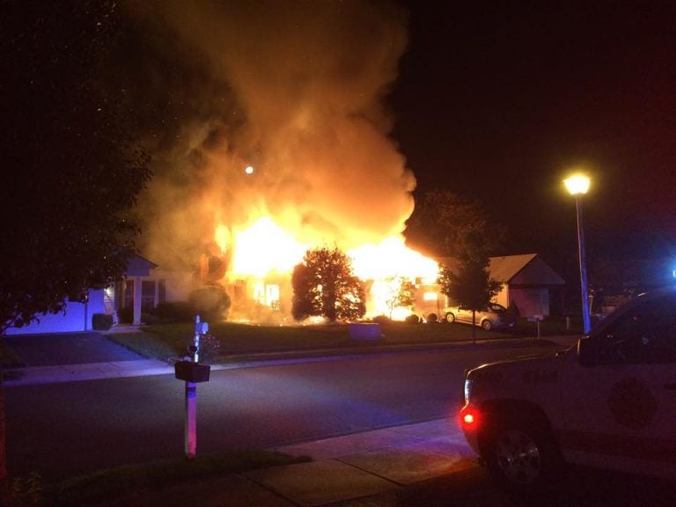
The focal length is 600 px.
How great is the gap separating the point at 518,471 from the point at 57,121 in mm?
4854

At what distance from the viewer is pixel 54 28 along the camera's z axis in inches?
189

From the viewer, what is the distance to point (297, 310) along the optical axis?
29.0m

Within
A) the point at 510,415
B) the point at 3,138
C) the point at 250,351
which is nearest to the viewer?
the point at 3,138

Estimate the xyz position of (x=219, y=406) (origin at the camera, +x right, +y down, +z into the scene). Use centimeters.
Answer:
(-206, 266, 1044)

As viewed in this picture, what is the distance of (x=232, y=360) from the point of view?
1678 centimetres

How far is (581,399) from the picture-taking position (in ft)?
15.7

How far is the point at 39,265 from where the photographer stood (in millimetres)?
4457

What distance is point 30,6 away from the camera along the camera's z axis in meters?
4.67

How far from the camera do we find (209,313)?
27.8 meters

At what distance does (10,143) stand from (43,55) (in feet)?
2.61

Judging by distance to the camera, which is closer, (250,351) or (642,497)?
(642,497)

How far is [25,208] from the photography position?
14.5 ft

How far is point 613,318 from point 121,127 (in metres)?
4.49

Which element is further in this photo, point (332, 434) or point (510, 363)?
point (332, 434)

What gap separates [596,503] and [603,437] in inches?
32.9

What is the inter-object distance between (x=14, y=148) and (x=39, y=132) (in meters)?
0.23

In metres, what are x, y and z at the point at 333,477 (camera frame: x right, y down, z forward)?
(-0.05, 2.25, 6.02)

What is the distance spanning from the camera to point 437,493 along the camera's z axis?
5.57 meters

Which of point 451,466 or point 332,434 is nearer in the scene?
point 451,466

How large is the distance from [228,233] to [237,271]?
2.44 m

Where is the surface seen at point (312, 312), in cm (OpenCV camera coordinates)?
(-124, 279, 2856)

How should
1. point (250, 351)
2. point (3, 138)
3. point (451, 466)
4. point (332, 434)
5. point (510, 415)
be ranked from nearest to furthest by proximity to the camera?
point (3, 138) → point (510, 415) → point (451, 466) → point (332, 434) → point (250, 351)
